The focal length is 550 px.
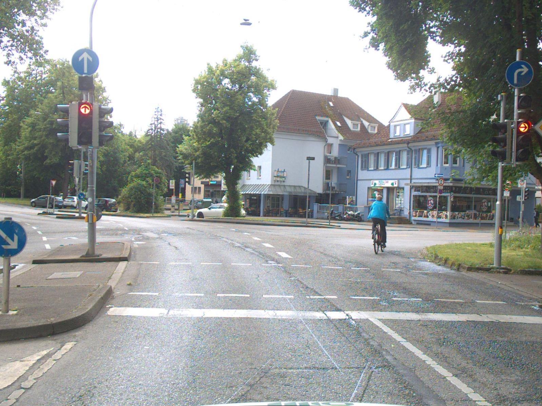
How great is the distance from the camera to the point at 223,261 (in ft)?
42.9

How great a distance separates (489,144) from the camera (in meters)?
17.5

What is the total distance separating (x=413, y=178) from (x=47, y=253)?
40.0 m

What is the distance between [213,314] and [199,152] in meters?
33.7

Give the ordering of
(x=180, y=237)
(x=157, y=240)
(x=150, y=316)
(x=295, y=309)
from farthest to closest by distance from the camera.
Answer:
(x=180, y=237) > (x=157, y=240) > (x=295, y=309) > (x=150, y=316)

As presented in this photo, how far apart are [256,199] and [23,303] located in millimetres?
59084

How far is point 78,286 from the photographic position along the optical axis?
8277mm

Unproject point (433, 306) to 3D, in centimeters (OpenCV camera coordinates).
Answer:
(244, 148, 817)

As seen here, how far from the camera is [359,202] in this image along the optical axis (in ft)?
187

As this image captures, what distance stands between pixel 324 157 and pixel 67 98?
34767 mm

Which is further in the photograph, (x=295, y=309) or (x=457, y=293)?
(x=457, y=293)

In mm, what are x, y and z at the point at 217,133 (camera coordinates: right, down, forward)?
(-4049, -5072, 41653)

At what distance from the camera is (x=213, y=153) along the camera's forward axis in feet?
132

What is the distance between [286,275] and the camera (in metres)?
11.0

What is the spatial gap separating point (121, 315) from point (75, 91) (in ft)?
236

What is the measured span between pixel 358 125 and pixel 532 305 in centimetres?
5779

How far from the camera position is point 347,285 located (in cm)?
1000

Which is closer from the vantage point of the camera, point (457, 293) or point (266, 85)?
point (457, 293)

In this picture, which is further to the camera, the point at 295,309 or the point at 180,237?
the point at 180,237

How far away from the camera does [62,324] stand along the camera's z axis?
604 centimetres

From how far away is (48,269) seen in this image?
11.5 m

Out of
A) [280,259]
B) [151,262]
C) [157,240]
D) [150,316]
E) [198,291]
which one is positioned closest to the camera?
[150,316]

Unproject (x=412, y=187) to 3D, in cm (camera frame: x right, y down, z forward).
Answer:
(1300, -134, 4988)
